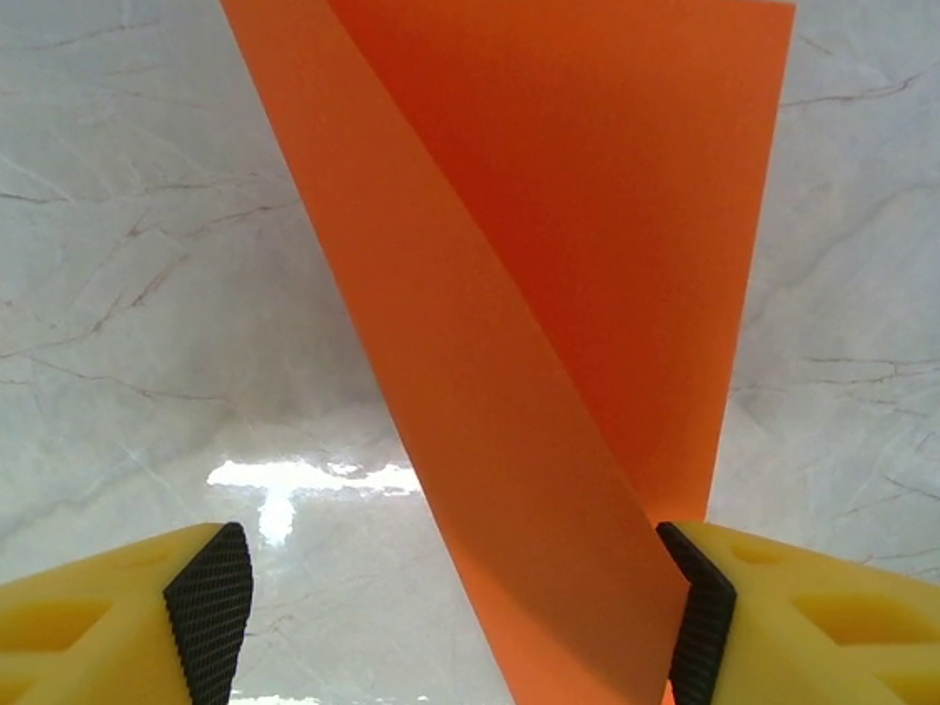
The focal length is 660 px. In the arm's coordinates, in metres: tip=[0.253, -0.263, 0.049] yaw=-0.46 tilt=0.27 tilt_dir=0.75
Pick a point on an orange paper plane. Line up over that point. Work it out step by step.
Orange paper plane: pixel (586, 239)
Where the gripper would land: (429, 458)
Error right in the picture ~ 0.028 m
Error up in the picture ~ 0.042 m
Picture right, in the arm's axes = (cos(yaw), sin(yaw)) = (cos(-0.46), sin(-0.46)) = (0.896, -0.444)
Picture up, in the arm's axes = (-sin(yaw), cos(yaw)) = (0.444, 0.896)
Move = error right * picture right + error up * picture up = 0.028 * (0.896, -0.444) + 0.042 * (0.444, 0.896) = (0.044, 0.025) m
New position = tip + move = (0.253, -0.263) + (0.044, 0.025) = (0.297, -0.238) m
Length of the move = sqrt(0.044**2 + 0.025**2) = 0.051 m
Lined up before moving (within 0.02 m)? 0.051 >= 0.02, so no
